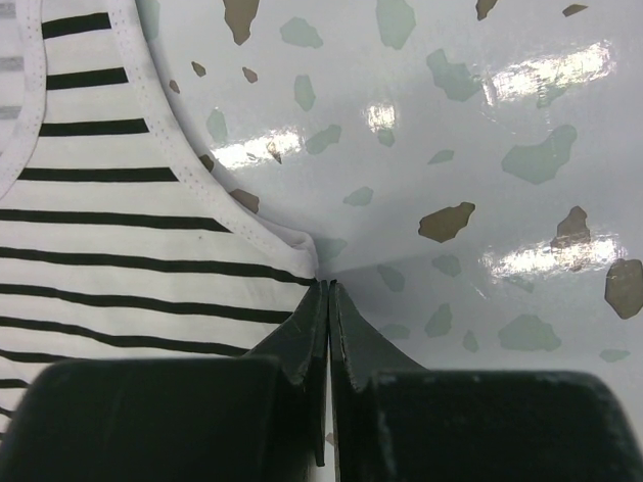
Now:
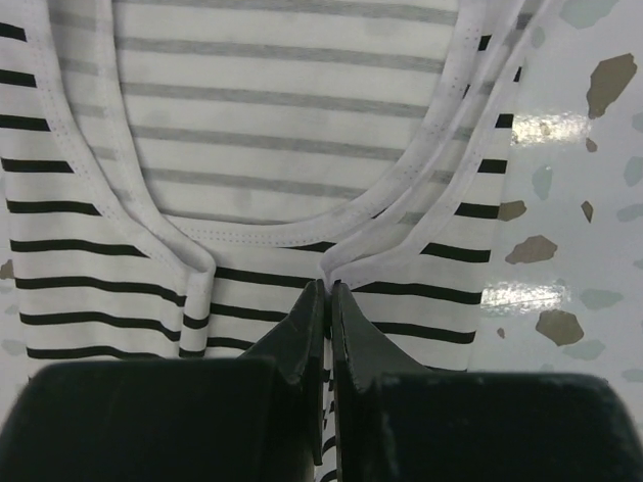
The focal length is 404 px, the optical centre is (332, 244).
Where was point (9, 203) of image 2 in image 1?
out of view
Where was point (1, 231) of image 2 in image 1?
out of view
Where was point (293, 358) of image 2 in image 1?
on the gripper
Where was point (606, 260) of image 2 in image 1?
[314, 203]
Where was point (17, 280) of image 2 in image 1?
out of view
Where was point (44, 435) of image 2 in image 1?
on the gripper
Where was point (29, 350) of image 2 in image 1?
out of view
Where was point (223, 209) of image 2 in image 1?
out of view
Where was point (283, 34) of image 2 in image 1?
out of view
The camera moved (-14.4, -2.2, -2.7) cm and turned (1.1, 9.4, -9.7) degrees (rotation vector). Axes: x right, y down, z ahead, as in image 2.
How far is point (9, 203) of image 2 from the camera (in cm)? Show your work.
Match in image 1: out of view, so can't triangulate
Depth by eye ~ 18.0 cm
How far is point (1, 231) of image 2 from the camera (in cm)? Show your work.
Match in image 1: out of view, so can't triangulate
Depth by eye ~ 20.0 cm
